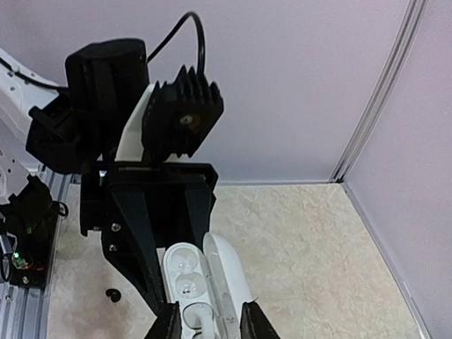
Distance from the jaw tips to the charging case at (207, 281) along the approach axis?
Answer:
About 0.045 m
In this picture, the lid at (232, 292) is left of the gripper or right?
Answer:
Right
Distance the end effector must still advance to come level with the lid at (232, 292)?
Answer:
About 0.031 m
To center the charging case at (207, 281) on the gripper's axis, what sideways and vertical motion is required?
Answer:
0.001 m left, 0.031 m down
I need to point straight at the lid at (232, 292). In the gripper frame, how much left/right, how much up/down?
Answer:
0.011 m right, 0.024 m down
